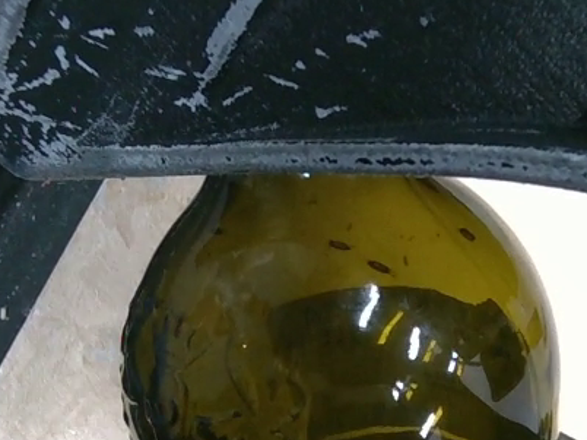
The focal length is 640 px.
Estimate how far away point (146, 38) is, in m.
0.071
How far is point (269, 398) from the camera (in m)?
0.087
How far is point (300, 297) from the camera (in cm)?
8.5
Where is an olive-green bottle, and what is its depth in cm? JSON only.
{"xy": [339, 344], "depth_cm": 8.5}
